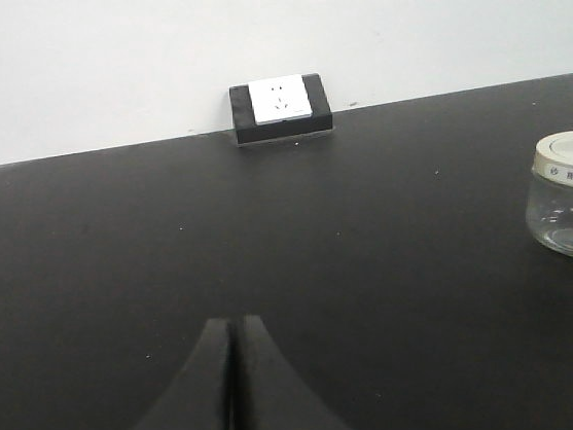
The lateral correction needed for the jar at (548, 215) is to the right.
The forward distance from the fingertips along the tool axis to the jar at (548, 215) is 0.259 m.
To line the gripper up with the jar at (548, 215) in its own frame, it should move 0.245 m right and 0.067 m down.
